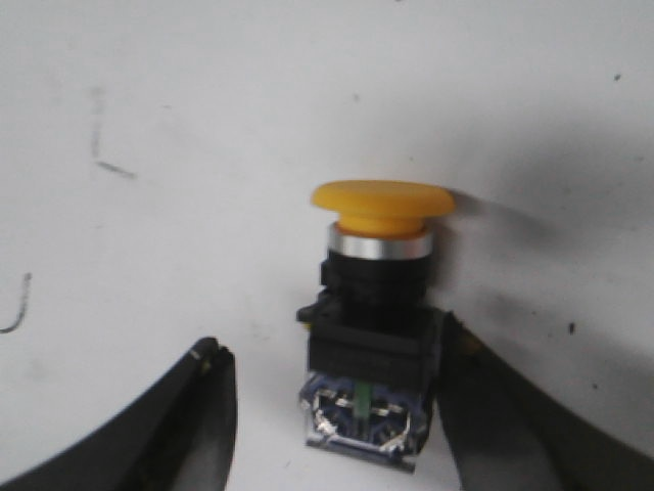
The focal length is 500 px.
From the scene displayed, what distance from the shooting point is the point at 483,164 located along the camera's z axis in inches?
5.54

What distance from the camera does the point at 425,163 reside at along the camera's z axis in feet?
0.479

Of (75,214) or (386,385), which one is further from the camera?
(75,214)

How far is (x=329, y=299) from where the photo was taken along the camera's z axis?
0.443ft

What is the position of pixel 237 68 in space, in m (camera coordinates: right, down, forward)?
(-0.027, -0.052, 0.160)

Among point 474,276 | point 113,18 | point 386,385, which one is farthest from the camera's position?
point 113,18

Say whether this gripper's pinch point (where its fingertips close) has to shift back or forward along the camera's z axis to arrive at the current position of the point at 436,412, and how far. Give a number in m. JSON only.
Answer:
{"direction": "forward", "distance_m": 0.037}

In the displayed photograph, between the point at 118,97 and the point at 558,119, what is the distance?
0.464 feet

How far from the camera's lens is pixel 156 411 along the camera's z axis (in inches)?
3.24

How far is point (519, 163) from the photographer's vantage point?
0.138 meters

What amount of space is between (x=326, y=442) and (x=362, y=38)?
0.371 feet

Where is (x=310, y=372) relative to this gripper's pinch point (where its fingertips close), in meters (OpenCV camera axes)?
(-0.007, 0.004, 0.015)

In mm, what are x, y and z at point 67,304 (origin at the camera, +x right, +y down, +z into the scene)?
(-101, 28, 200)

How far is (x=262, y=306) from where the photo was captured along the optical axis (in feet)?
0.562

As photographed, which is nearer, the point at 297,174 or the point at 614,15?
the point at 614,15

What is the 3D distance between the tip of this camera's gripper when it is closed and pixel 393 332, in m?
0.017

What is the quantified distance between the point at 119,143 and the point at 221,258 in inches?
2.18

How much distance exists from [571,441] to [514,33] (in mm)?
103

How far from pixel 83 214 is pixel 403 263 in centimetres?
12.9

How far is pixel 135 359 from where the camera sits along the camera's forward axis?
19.3 cm

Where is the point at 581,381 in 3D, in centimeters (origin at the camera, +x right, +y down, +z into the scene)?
(7.2, 4.1, 14.2)

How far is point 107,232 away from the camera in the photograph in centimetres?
18.8

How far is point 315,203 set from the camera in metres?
0.134

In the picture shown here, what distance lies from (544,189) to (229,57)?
103 millimetres

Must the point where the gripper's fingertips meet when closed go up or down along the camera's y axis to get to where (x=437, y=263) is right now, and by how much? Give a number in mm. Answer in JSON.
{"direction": "up", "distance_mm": 23}

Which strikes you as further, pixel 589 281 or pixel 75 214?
pixel 75 214

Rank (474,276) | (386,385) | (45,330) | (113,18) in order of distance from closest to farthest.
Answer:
(386,385)
(474,276)
(113,18)
(45,330)
